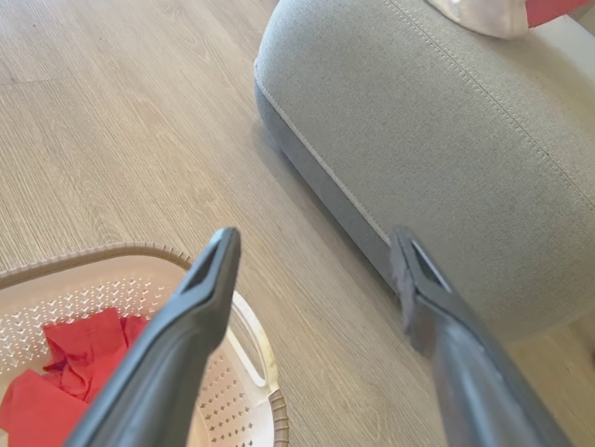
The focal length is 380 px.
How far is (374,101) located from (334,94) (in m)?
0.064

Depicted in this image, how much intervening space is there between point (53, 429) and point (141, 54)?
23.97 inches

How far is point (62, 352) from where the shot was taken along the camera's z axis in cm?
36.8

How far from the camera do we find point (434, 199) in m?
0.459

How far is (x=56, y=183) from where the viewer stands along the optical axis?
0.506 meters

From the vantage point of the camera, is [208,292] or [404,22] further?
[404,22]

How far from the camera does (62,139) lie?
53.8 centimetres

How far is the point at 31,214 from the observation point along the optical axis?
1.551 feet

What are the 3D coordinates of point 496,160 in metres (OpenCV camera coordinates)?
(0.219, -0.069, 0.398)

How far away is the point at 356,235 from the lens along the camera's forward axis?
0.596 m

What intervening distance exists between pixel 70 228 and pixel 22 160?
0.115 metres

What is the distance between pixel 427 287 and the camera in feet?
0.278

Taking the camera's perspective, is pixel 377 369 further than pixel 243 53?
No

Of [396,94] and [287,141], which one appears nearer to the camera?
[396,94]

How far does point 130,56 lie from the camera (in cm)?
67.7

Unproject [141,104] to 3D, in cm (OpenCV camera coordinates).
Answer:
(-25.8, -19.7, 63.0)

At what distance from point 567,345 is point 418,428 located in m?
0.481
